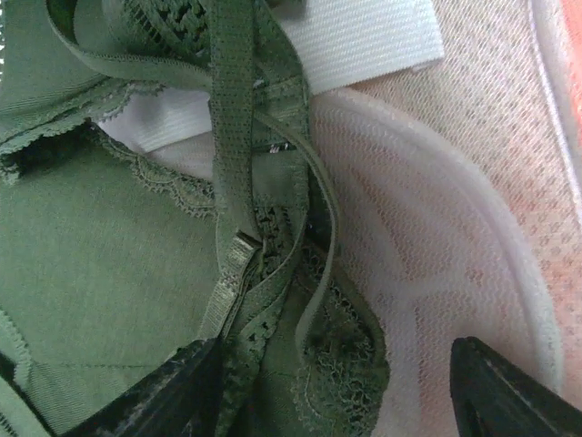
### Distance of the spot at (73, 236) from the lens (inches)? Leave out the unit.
4.8

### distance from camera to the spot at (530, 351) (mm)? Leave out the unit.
88

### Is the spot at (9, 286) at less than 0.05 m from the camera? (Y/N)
N

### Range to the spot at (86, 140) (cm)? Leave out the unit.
11.7

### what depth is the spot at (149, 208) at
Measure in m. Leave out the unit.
0.116

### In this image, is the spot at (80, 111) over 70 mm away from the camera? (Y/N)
Y

